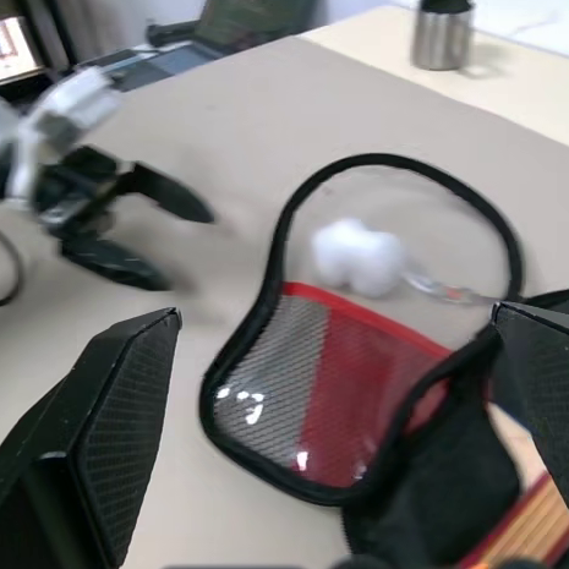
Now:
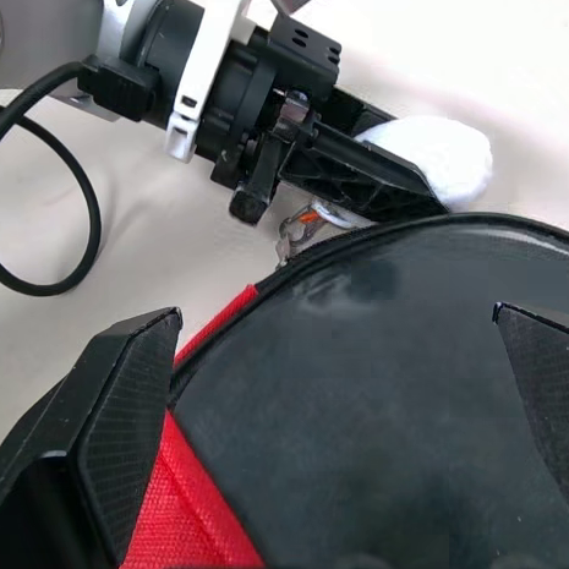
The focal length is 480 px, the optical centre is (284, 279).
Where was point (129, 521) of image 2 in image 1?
on the gripper
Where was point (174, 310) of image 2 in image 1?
on the gripper
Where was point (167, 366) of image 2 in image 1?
on the gripper
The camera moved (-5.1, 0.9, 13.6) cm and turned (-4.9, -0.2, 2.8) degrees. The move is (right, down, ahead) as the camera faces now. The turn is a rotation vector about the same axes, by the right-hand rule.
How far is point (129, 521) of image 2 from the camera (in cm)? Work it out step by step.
Same point in image 1: it moves with the camera, so can't triangulate
Depth: about 7.2 cm
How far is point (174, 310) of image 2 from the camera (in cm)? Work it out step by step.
Same point in image 1: it moves with the camera, so can't triangulate
Depth: about 10.3 cm
